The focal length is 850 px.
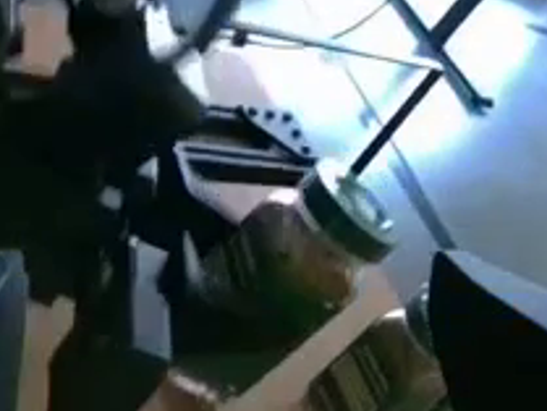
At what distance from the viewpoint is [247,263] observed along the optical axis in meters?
0.335

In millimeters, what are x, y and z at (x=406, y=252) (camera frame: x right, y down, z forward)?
(325, 114, 2234)

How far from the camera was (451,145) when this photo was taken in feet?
9.150

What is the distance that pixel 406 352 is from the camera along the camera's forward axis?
453 millimetres

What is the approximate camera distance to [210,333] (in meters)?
0.321

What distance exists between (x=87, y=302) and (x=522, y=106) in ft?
10.621

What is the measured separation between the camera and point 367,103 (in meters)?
2.713

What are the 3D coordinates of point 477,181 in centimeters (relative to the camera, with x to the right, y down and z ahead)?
(60.6, -7.8, 269.9)

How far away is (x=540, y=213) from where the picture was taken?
9.121 ft

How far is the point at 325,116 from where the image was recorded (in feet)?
8.254

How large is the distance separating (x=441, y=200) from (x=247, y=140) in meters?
1.846

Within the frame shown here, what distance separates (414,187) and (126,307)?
2.278 metres

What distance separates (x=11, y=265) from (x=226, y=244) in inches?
9.96

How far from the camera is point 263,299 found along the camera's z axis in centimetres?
32.9

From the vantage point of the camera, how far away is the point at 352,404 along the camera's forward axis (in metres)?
0.482

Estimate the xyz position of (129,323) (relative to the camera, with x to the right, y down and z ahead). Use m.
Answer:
(-0.043, 0.034, 0.247)

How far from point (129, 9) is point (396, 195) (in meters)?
2.147

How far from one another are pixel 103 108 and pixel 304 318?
0.387 ft
